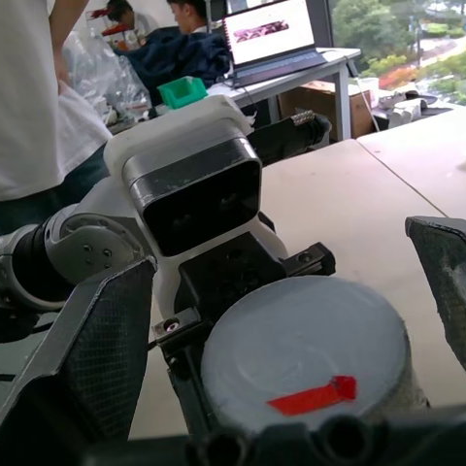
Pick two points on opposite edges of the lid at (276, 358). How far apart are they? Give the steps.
Real span ≈ 4.8 cm
Endpoints: (202, 376), (405, 329)
Span in pixels = √((405 - 202)² + (376 - 329)²) = 208 px
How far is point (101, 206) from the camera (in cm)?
22.0
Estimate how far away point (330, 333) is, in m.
0.088
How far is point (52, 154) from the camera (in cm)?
85.2
